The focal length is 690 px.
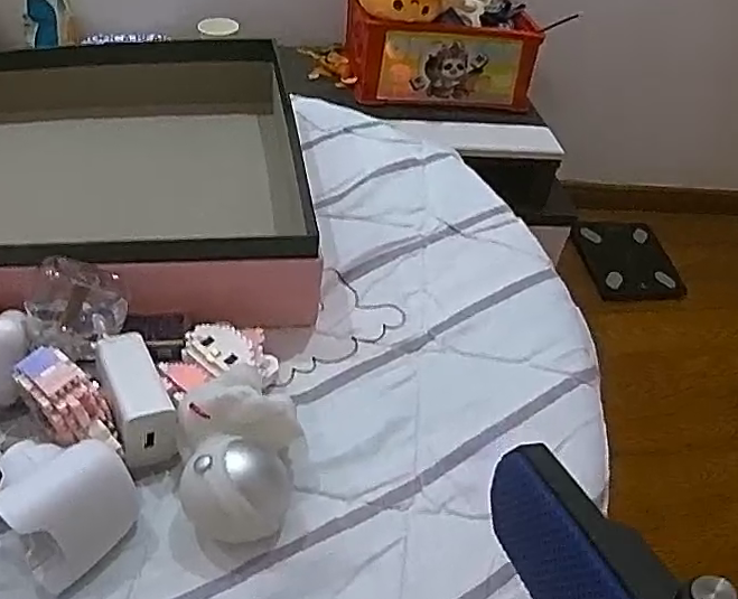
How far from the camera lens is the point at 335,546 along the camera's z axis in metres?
0.280

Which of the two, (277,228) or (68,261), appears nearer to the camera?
(68,261)

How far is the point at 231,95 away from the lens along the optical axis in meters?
0.505

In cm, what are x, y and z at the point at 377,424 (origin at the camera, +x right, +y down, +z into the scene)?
(0.5, 6.0, 33.0)

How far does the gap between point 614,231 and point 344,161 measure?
1376 millimetres

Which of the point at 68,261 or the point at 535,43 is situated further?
the point at 535,43

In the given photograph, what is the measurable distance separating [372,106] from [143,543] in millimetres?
1007

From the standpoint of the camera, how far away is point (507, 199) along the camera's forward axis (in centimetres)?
120.8

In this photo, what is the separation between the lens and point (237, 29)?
115.1 cm

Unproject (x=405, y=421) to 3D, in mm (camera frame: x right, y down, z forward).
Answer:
(19, 59, 334)

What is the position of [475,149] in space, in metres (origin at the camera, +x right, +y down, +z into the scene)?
(0.182, -0.243, 1.123)

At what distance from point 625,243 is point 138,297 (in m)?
1.539

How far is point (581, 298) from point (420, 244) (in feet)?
3.865

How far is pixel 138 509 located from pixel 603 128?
157.6cm

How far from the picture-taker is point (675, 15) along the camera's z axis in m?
1.405

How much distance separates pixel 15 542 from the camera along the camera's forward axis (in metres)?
0.253

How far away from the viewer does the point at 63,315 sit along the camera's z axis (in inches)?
11.63

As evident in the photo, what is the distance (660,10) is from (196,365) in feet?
4.861

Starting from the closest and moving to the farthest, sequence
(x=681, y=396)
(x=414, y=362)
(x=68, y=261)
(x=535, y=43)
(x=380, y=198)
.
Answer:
(x=68, y=261)
(x=414, y=362)
(x=380, y=198)
(x=535, y=43)
(x=681, y=396)

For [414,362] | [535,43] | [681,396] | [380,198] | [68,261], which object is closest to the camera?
[68,261]

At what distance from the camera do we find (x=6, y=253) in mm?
300

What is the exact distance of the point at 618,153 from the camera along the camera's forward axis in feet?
5.459

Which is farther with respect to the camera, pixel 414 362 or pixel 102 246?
pixel 414 362
